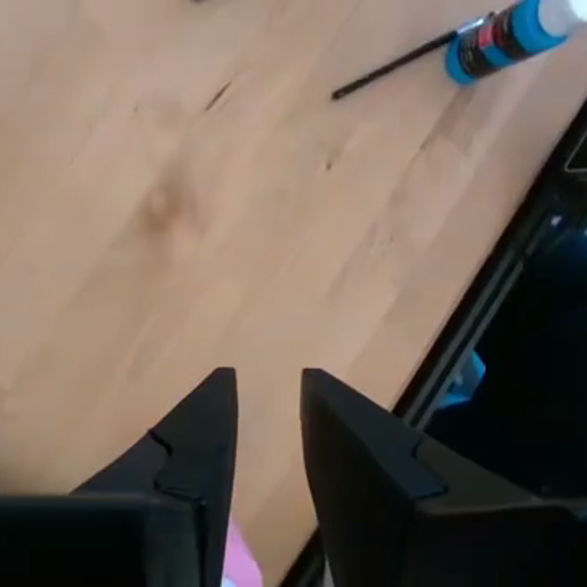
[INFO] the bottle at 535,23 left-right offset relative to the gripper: right by 17 centimeters
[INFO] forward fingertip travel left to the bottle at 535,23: 24 centimeters
